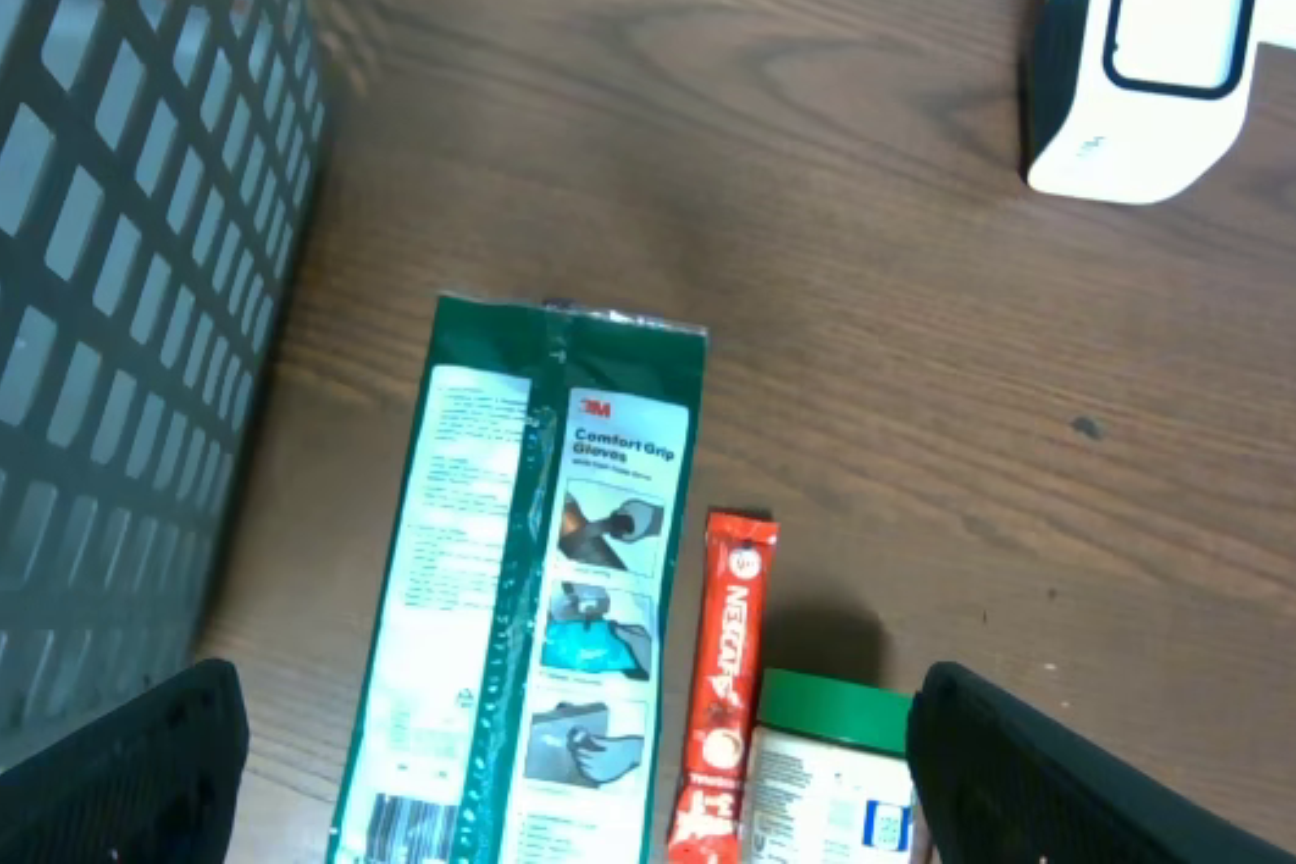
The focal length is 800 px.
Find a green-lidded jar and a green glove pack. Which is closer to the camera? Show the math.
Green-lidded jar: pixel (828, 782), depth ≈ 30.0 cm
Green glove pack: pixel (504, 745), depth ≈ 34.3 cm
Comparison: 30.0 < 34.3
Answer: green-lidded jar
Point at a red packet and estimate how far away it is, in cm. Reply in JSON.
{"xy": [743, 538], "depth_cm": 37.9}
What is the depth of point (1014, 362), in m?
0.420
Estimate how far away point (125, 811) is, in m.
0.074
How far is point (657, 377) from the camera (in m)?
0.400
